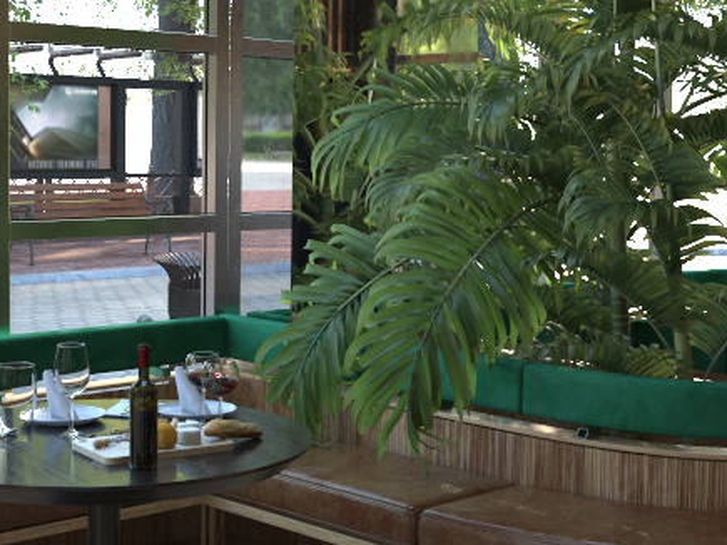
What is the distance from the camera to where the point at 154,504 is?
16.4 feet

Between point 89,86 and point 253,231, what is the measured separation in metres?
0.84

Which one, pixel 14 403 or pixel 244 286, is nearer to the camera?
pixel 14 403

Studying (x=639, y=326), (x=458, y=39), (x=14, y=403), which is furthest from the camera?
(x=458, y=39)

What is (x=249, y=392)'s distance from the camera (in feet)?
18.7

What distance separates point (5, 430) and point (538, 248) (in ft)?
6.32

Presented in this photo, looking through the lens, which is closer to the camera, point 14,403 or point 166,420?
point 14,403

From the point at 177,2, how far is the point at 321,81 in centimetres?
63

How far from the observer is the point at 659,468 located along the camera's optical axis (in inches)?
174

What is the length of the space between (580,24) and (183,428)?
89.9 inches

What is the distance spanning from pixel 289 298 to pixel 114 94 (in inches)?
41.2

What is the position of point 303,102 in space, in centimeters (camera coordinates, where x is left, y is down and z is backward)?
(23, -64, -562)

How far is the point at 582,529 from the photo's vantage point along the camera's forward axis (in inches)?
163

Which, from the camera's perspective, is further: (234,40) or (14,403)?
(234,40)

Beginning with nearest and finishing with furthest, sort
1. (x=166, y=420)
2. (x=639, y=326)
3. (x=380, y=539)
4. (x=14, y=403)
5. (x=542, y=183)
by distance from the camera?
1. (x=14, y=403)
2. (x=166, y=420)
3. (x=380, y=539)
4. (x=542, y=183)
5. (x=639, y=326)

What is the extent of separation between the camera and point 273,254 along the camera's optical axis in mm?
5716

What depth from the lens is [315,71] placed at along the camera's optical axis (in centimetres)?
564

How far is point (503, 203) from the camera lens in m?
4.99

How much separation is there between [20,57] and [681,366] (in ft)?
8.35

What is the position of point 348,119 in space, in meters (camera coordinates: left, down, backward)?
(0.06, -0.56, -5.44)

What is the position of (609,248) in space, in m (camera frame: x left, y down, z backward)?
(-0.85, -0.08, -5.12)

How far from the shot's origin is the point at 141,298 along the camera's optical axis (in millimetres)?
5718

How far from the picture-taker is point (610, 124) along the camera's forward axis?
513 centimetres
